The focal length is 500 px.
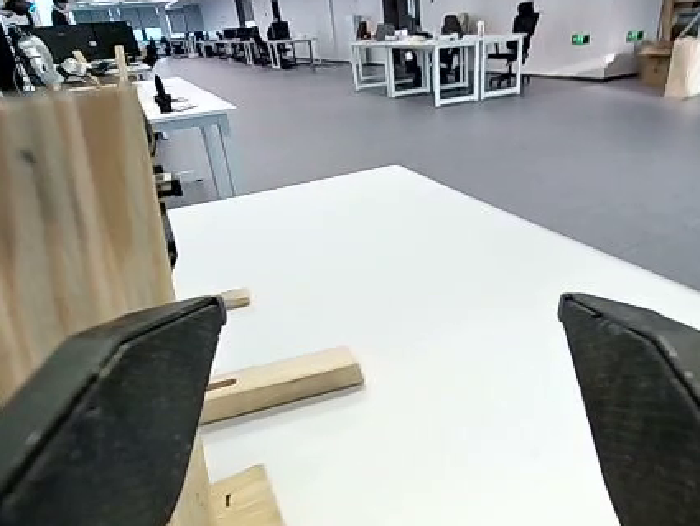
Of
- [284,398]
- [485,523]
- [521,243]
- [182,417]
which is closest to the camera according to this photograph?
[182,417]

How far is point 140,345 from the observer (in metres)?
0.075

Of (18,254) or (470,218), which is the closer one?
(18,254)

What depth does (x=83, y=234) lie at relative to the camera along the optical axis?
11.6 cm

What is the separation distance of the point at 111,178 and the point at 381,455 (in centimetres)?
27.1

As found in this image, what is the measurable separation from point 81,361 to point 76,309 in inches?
2.20

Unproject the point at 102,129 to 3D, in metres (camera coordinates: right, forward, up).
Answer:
(-0.054, 0.114, 0.029)

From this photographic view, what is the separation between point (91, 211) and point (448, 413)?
301mm

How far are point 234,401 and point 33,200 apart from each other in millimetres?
295

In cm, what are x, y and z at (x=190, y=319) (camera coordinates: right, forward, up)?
(-2.9, 9.2, -1.0)

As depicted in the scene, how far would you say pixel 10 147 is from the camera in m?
0.108

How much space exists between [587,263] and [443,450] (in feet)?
1.042

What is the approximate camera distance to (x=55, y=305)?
0.383 ft

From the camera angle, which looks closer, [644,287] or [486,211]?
[644,287]

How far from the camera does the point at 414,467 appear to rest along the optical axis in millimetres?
318

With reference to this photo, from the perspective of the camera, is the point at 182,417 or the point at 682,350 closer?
the point at 682,350

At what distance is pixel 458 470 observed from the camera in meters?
0.310

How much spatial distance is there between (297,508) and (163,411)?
0.256 m

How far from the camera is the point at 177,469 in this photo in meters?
0.084

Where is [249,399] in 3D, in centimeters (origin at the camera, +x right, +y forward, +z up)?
(-7.6, 38.4, -10.5)

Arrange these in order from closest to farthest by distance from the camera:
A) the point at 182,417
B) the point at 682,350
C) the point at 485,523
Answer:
the point at 682,350 → the point at 182,417 → the point at 485,523

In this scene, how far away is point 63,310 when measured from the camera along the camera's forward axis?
0.117 meters

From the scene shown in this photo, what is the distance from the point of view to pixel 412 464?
321mm
